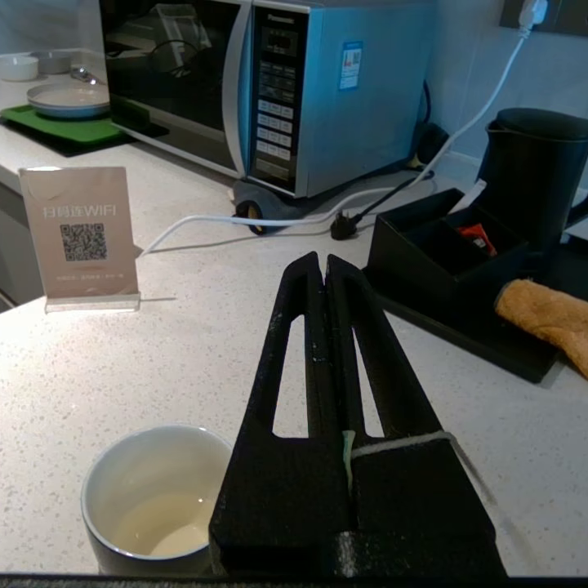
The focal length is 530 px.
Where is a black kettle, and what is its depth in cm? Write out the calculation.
Pixel: (542, 140)
Endpoints: (528, 265), (559, 113)
Span in pixels = √((559 - 528)² + (265 - 113)²) = 155 px
Actual span ≈ 18.6 cm
Depth = focal length · actual span / span in pixels = 530 · 18.6 / 155 = 63.6 cm
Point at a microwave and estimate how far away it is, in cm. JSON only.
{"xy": [266, 86], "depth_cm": 73.4}
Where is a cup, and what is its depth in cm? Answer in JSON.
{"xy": [154, 478], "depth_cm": 32.0}
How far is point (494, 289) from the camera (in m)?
0.63
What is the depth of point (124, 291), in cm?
59.4
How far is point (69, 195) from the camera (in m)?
0.53
